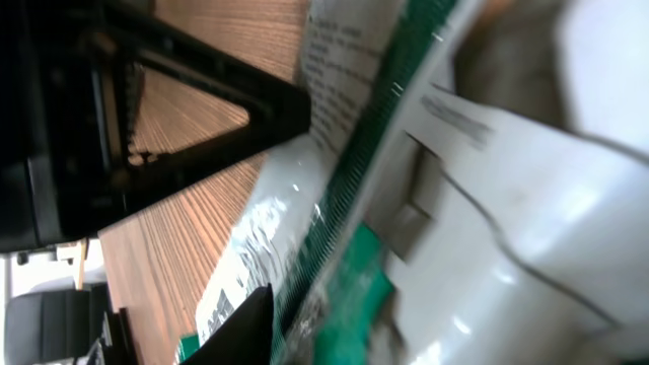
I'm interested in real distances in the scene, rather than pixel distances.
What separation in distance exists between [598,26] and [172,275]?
0.268m

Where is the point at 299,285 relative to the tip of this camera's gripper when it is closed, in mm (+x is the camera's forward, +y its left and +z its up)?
(23, 8, -2)

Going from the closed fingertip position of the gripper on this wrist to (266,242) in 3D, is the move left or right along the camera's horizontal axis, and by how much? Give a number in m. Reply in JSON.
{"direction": "left", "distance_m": 0.023}

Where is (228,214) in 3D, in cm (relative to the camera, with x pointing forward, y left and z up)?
(17.6, 5.0, -1.7)

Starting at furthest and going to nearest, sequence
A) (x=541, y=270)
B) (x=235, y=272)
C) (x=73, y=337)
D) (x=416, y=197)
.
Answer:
(x=73, y=337) > (x=235, y=272) > (x=416, y=197) > (x=541, y=270)

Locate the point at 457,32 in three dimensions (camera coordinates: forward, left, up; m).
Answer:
(0.078, -0.033, 0.036)

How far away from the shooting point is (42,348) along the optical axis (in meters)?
1.635

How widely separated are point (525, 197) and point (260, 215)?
0.105 metres

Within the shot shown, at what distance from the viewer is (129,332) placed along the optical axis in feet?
1.167

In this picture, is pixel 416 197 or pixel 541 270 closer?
pixel 541 270

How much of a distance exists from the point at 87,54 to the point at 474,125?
9.1 centimetres

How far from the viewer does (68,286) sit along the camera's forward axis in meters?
1.891

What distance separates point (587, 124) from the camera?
0.062m

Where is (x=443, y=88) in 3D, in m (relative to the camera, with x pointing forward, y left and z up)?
(0.081, -0.030, 0.023)

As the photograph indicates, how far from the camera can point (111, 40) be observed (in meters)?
0.078

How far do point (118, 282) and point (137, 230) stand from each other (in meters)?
0.128

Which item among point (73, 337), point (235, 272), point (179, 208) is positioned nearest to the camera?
point (235, 272)

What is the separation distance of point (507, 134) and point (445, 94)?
0.059 feet

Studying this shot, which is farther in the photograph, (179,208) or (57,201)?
(179,208)

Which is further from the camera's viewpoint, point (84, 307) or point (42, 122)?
point (84, 307)

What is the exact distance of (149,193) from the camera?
0.295ft

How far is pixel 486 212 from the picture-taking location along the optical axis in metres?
0.069

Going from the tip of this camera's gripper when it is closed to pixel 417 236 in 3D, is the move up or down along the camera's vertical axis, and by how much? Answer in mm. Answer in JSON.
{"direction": "up", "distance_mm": 21}

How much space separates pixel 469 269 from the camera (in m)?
0.071

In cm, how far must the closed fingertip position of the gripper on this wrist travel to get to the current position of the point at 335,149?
4.8

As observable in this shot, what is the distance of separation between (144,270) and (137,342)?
79mm

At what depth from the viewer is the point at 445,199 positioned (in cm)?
7.7
